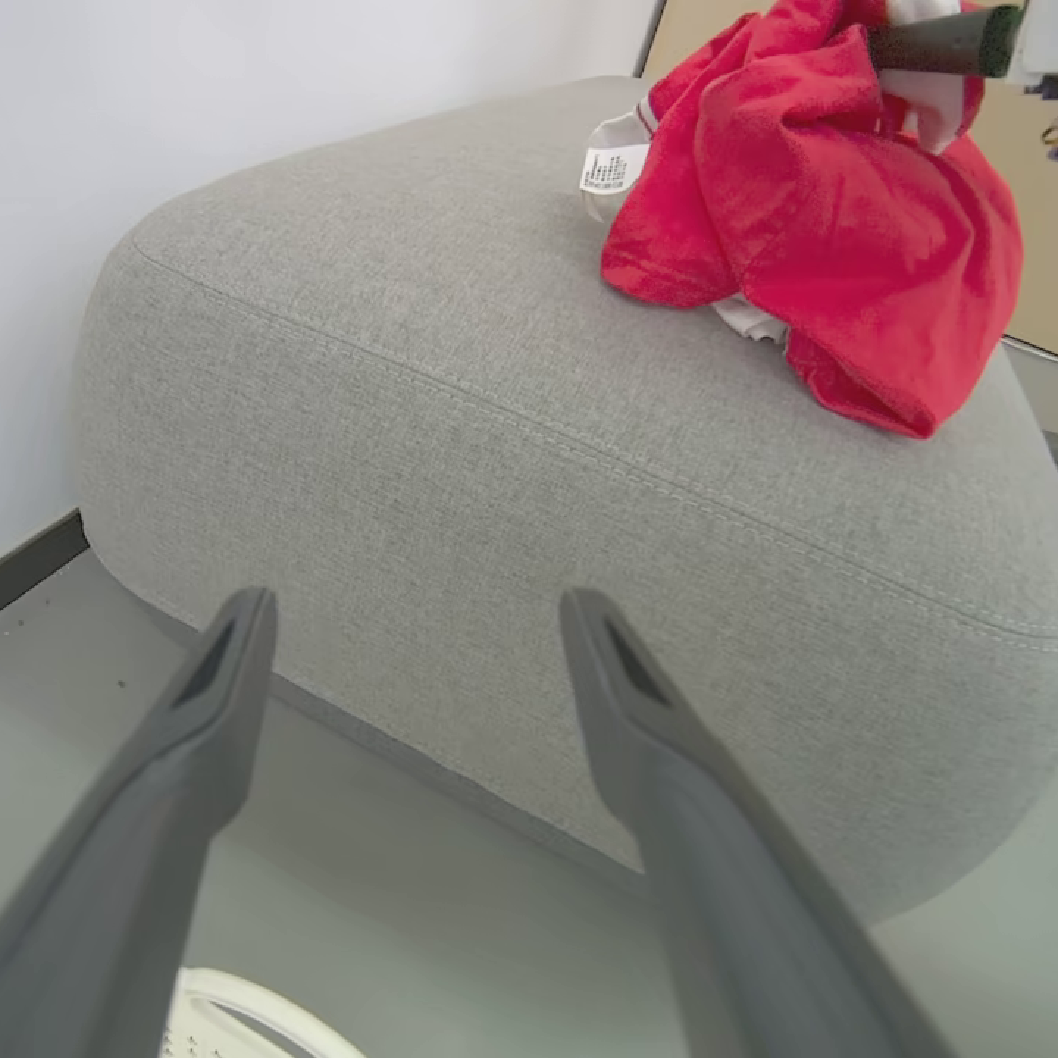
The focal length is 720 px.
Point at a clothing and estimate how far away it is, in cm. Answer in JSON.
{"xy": [814, 221], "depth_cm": 28.2}
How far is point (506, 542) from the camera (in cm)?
31.2
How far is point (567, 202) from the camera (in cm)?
41.6
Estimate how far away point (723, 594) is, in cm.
28.7
